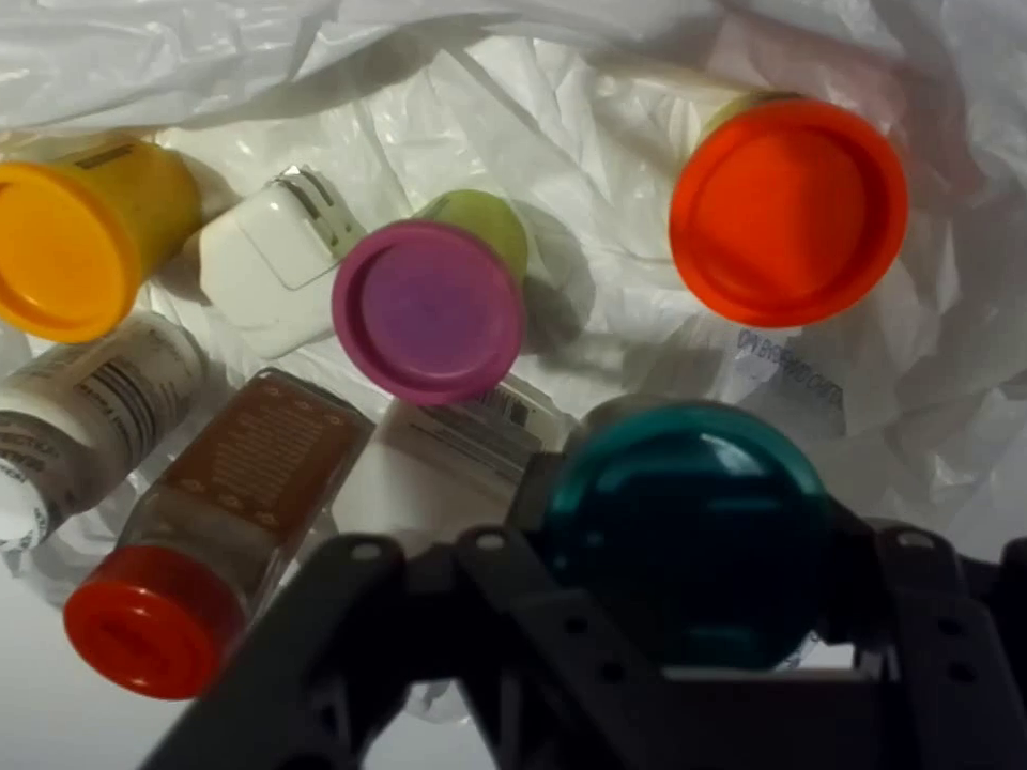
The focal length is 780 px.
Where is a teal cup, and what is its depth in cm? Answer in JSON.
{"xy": [687, 453], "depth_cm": 13.7}
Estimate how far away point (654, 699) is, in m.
0.082
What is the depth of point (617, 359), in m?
0.252
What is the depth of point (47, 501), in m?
0.219
